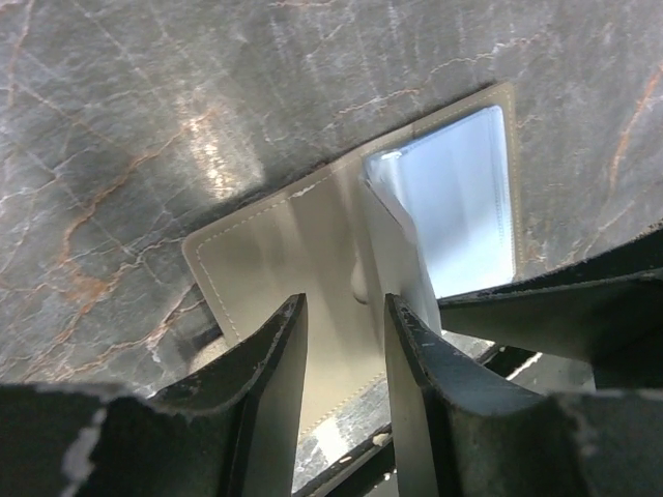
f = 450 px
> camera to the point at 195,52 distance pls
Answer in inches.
5.3 inches
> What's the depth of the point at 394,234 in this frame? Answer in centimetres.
15.7 centimetres
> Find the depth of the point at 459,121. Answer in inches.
7.5 inches
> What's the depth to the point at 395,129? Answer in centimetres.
18.0 centimetres
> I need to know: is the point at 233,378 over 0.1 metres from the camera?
no
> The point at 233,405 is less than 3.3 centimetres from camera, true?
no
